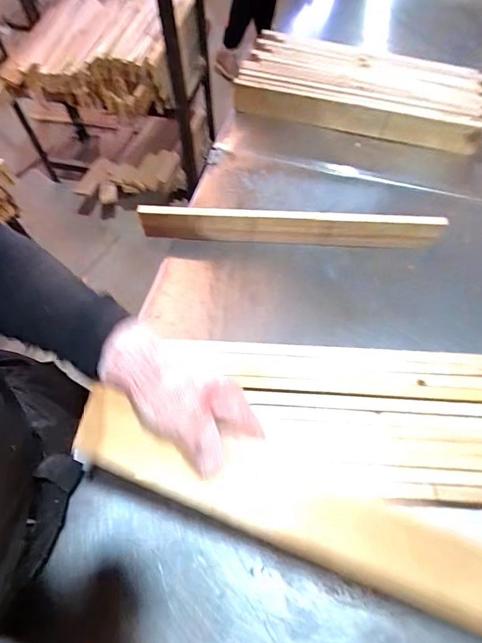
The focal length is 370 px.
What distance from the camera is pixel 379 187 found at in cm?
69.9

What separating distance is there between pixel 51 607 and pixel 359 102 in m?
0.928

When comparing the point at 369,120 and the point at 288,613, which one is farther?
the point at 369,120

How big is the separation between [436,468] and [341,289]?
0.284 metres

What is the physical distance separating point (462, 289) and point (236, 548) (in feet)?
1.594

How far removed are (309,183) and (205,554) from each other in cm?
61.9

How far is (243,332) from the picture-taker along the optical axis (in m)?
0.563

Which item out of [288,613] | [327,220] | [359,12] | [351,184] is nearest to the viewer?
[288,613]

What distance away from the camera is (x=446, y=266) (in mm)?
589

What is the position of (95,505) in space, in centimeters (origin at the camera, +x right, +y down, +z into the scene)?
(-17.7, 22.4, 44.6)

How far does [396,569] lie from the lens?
289mm

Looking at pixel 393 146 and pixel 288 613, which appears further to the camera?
pixel 393 146

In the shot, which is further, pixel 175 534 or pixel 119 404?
pixel 175 534

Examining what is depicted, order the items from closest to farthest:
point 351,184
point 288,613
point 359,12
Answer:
point 288,613, point 351,184, point 359,12

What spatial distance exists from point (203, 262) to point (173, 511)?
0.372 meters

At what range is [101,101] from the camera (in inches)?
49.09

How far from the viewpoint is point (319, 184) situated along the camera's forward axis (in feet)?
2.272

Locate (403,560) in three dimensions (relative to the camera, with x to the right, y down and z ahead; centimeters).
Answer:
(12.9, 18.9, 29.0)

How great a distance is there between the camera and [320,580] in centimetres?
41.0

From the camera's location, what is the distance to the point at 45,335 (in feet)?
0.991

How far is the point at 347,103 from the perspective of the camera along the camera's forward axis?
0.739 metres

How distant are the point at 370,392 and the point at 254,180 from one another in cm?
45.3

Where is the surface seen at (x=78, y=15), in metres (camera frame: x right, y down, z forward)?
(-0.687, -1.290, 1.544)
